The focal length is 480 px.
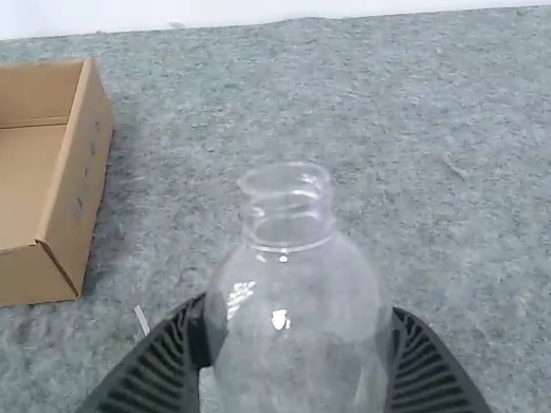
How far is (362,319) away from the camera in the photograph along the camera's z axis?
0.112m

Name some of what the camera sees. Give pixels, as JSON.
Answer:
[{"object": "upright clear bottle", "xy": [287, 240]}]

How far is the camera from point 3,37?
18.57 inches

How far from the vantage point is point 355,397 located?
0.116 metres

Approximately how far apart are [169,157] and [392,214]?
16.5 cm

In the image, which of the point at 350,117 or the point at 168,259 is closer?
the point at 168,259

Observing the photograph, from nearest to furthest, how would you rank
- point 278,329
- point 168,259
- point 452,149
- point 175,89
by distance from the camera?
point 278,329 → point 168,259 → point 452,149 → point 175,89

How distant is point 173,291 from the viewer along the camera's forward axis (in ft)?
0.902

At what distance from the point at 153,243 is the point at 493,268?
20.7 centimetres

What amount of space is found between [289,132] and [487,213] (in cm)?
15.7

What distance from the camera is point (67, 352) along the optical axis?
252 mm

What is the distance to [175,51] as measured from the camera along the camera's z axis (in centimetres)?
45.8

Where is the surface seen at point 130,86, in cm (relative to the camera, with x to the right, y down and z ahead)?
(-12.2, -10.2, 41.9)

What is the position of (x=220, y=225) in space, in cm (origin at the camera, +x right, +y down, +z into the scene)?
(-3.5, 1.2, 30.8)

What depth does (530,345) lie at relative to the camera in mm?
243

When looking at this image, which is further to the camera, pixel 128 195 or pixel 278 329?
pixel 128 195

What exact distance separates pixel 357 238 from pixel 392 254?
0.024 m

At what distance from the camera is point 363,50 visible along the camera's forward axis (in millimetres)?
451
